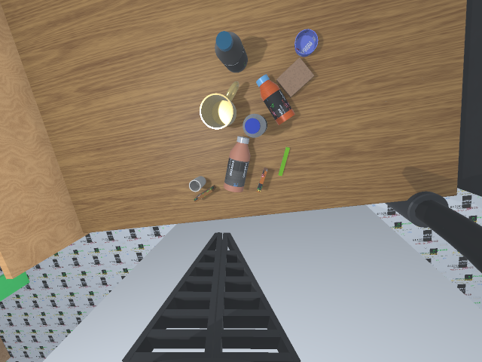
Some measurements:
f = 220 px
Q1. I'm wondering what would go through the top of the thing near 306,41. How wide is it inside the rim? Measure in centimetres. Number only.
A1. 4.7

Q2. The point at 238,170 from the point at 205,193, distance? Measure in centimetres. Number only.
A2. 11.4

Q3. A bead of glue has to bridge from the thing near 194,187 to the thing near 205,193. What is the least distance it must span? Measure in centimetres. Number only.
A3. 1.3

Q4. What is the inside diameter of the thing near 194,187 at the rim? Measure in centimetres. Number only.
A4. 2.8

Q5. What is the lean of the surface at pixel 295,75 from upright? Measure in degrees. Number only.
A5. 90

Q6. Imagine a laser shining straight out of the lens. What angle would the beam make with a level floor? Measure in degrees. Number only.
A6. 73

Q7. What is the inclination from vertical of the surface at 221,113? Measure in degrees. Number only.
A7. 90

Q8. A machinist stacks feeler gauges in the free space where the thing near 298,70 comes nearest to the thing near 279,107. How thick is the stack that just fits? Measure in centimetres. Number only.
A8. 0.6

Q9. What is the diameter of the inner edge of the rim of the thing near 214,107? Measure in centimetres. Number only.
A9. 7.1

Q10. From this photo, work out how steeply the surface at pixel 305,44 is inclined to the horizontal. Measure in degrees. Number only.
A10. 0

